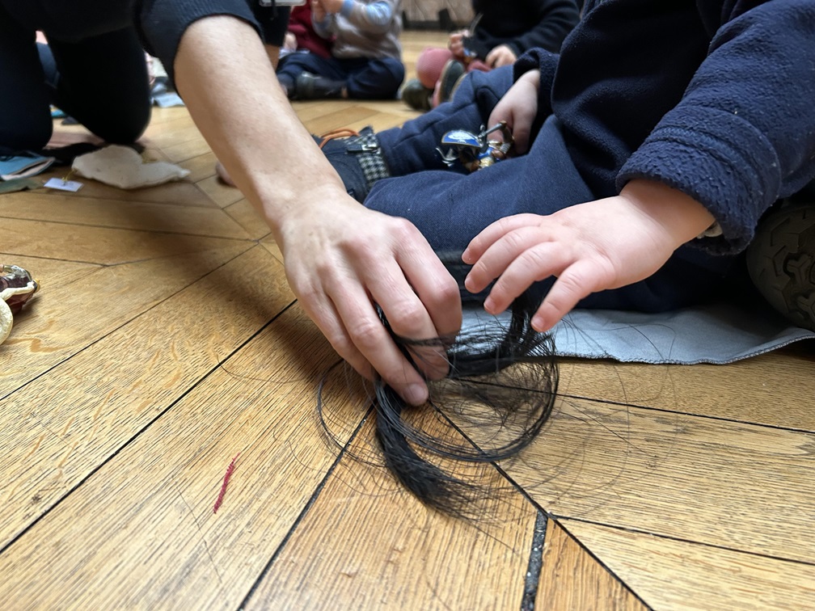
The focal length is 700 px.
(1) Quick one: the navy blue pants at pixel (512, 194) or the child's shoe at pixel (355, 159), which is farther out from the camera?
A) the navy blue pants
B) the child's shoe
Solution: B) the child's shoe
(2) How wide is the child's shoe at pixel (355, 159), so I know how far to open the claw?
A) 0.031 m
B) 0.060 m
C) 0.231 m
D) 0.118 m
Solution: B) 0.060 m
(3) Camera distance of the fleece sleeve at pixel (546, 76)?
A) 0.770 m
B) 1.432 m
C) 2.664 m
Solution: A) 0.770 m
